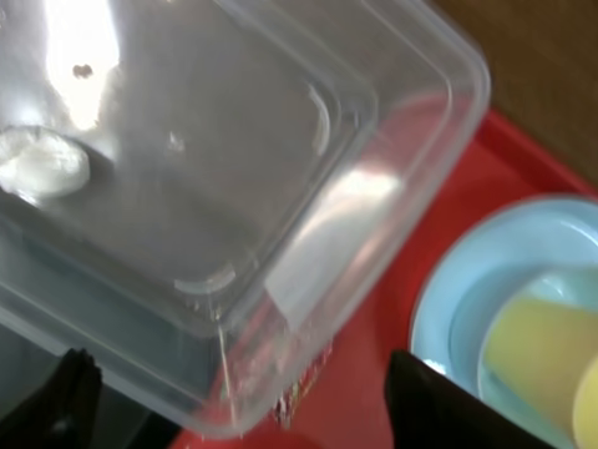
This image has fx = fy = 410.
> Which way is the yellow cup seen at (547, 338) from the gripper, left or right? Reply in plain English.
Pretty sure it's right.
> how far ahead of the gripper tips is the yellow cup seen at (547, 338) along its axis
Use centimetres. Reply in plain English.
The yellow cup seen at (547, 338) is 9.7 cm ahead.
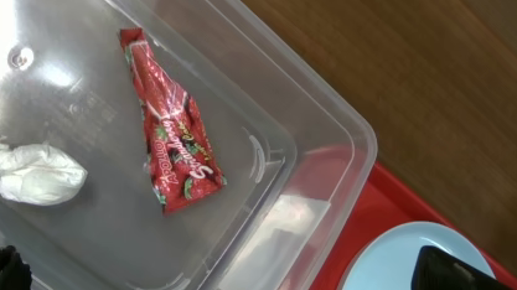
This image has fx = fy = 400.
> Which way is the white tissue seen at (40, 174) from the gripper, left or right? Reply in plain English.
Pretty sure it's left.
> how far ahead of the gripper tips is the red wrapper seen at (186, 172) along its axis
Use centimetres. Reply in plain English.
The red wrapper is 18.0 cm ahead.
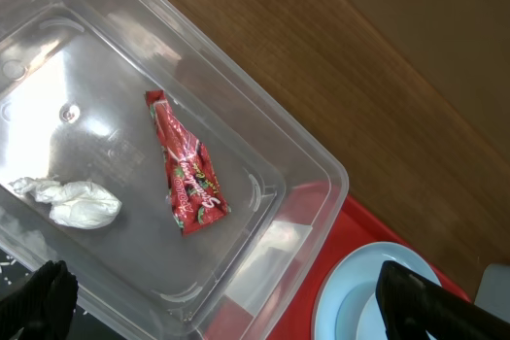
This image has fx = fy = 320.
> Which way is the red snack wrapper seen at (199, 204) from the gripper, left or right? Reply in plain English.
Pretty sure it's left.
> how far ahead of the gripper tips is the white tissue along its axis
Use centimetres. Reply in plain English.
The white tissue is 13.6 cm ahead.
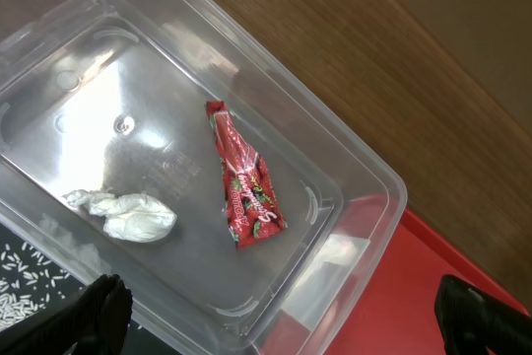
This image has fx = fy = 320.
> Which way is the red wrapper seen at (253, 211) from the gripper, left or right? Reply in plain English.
Pretty sure it's left.
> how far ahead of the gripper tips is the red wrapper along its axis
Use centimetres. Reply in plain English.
The red wrapper is 18.2 cm ahead.
